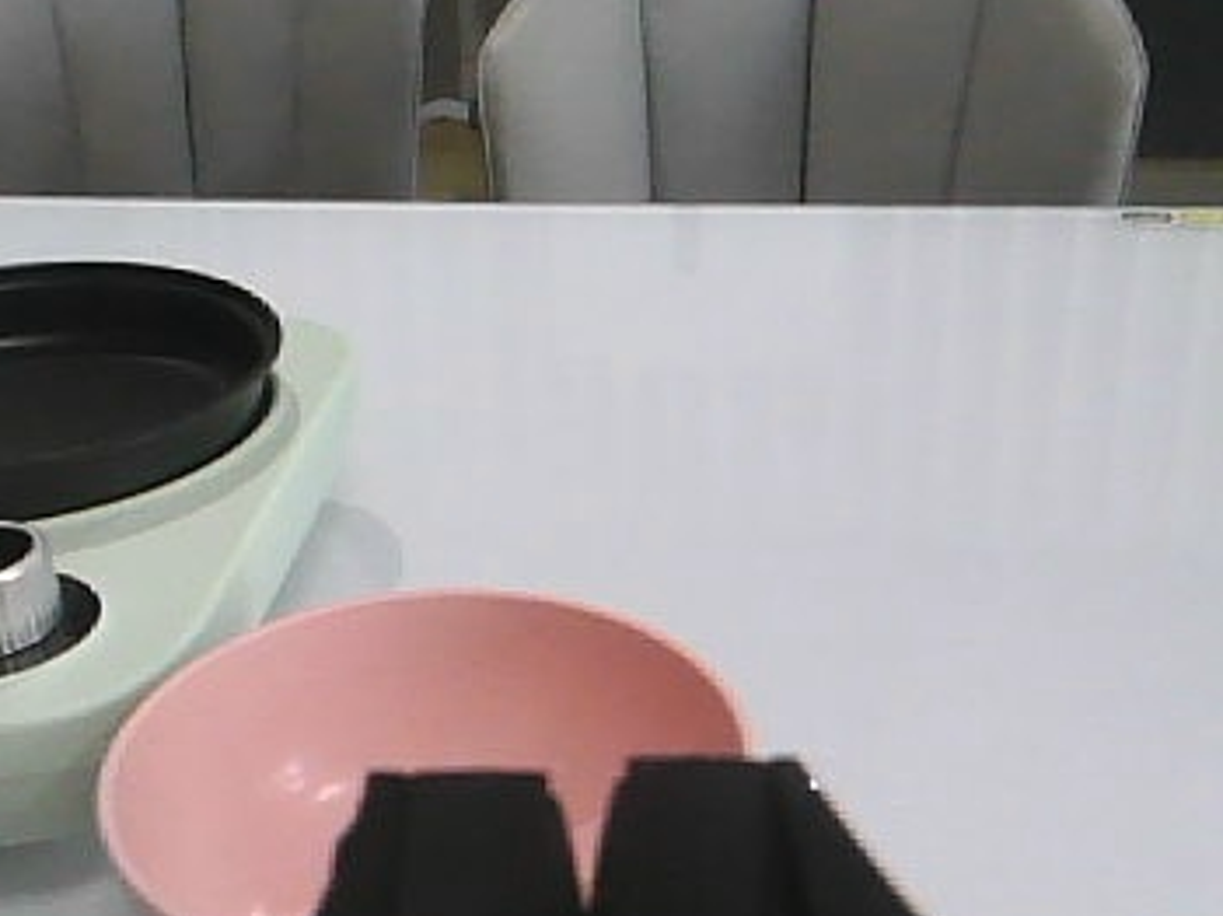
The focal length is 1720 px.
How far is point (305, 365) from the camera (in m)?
0.55
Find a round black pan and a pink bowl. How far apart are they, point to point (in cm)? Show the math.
Round black pan: pixel (61, 386), depth ≈ 54.8 cm
Pink bowl: pixel (232, 777), depth ≈ 37.7 cm
Gap across the image ≈ 12.4 cm
Depth gap = 54.8 - 37.7 = 17.1 cm
Straight-line distance = sqrt(gap across the image^2 + depth gap^2) = sqrt(12.4^2 + 17.1^2) = 21.1 cm
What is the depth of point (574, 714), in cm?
39.7
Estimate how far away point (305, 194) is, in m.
1.81
